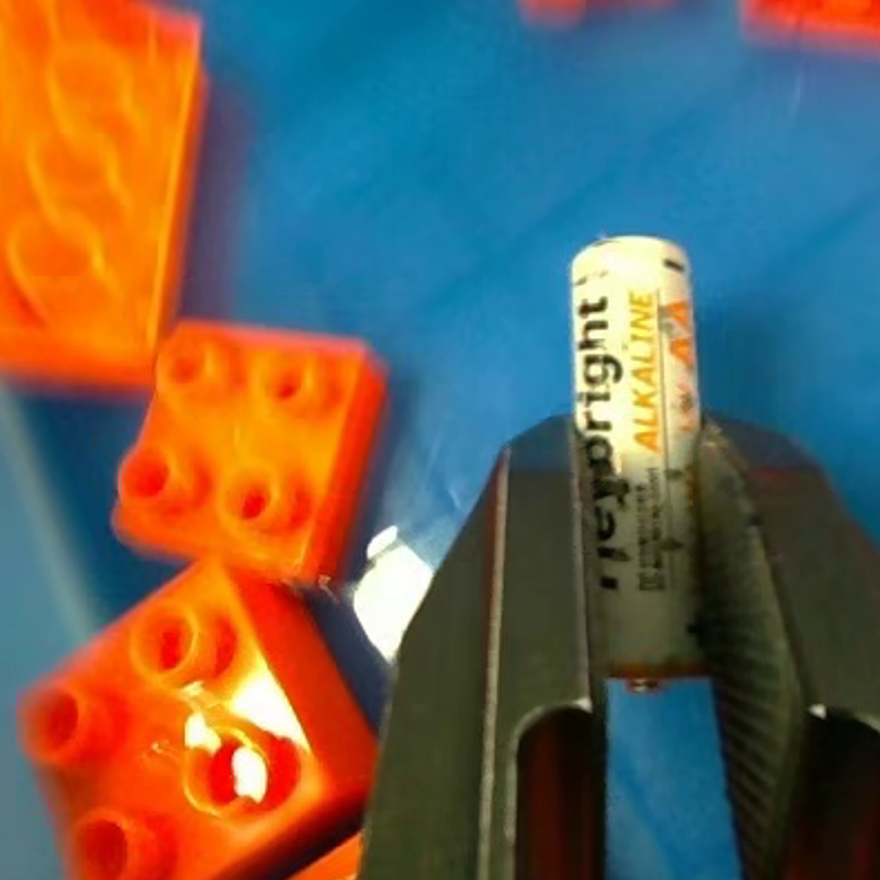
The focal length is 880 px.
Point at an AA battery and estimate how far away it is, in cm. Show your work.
Location: (638, 433)
Edge pixels: (633, 236), (643, 682)
Apparent size = √((643 − 633)² + (682 − 236)²) = 446 px
Real size ≈ 4.9 cm
Depth = focal length × real size / apparent size = 880 × 4.9 / 446 = 9.7 cm
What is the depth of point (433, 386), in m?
0.131
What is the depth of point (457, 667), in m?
0.065
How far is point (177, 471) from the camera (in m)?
0.120
